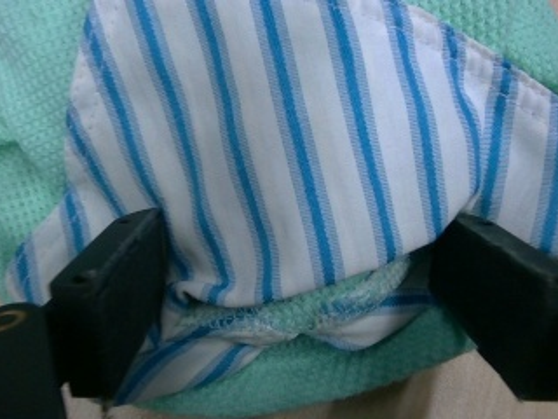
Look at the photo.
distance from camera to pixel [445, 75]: 8.4cm.
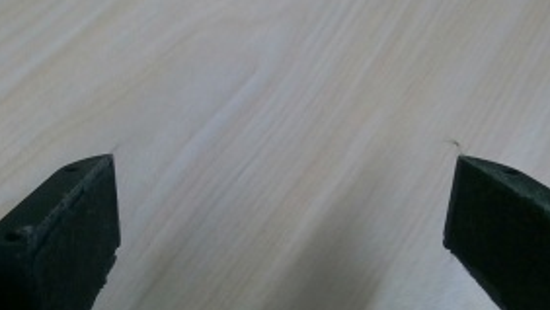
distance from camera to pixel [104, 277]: 8.7cm.
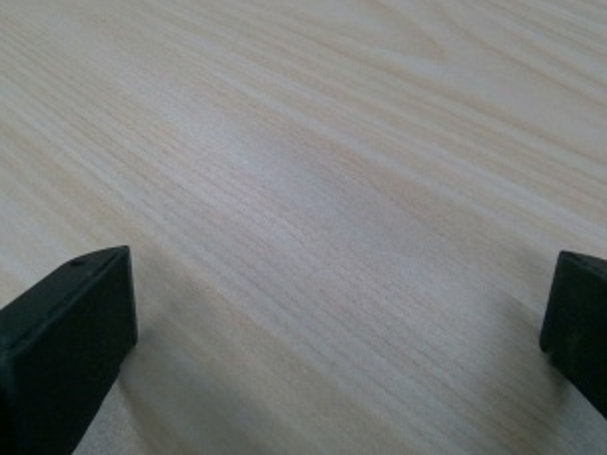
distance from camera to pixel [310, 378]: 9.4cm.
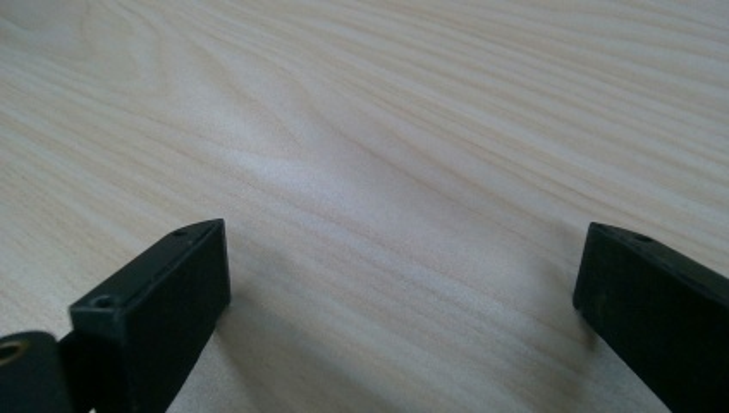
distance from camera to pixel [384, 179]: 11.5cm.
